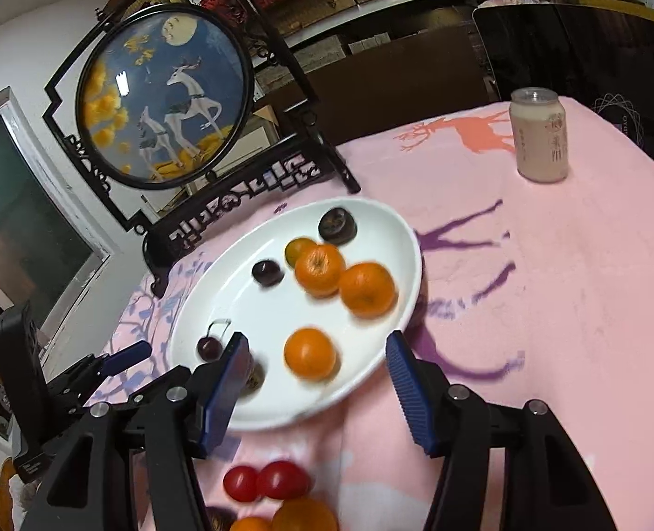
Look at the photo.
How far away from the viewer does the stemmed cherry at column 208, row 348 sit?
235 millimeters
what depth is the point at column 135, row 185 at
383 millimeters
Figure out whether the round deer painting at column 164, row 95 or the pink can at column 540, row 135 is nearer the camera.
The pink can
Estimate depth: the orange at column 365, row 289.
196 millimeters
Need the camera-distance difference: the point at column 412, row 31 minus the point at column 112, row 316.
-283 millimeters
